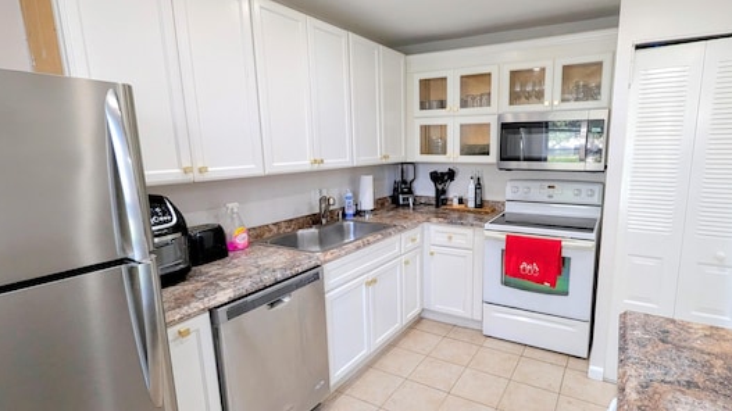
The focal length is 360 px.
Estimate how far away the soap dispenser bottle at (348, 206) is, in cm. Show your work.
Opposite edges: (349, 189), (347, 219)
Physical size ≈ 25.0 cm
Apparent size = √((349 - 347)² + (219 - 189)²) = 30 px
Distance from the camera = focal length · physical size / apparent size = 360 · 25.0 / 30 = 300.0 cm
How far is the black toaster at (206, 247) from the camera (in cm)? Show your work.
Opposite edges: (207, 223), (207, 263)
Physical size ≈ 20.7 cm
Apparent size = 263 - 223 = 40 px
Distance from the camera = focal length · physical size / apparent size = 360 · 20.7 / 40 = 186.3 cm
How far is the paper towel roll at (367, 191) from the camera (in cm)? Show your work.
Opposite edges: (365, 174), (366, 212)
Physical size ≈ 32.5 cm
Apparent size = √((366 - 365)² + (212 - 174)²) = 38 px
Distance from the camera = focal length · physical size / apparent size = 360 · 32.5 / 38 = 307.9 cm
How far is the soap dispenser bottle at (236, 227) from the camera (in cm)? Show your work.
Opposite edges: (231, 202), (239, 251)
Physical size ≈ 29.4 cm
Apparent size = √((239 - 231)² + (251 - 202)²) = 50 px
Distance from the camera = focal length · physical size / apparent size = 360 · 29.4 / 50 = 211.7 cm
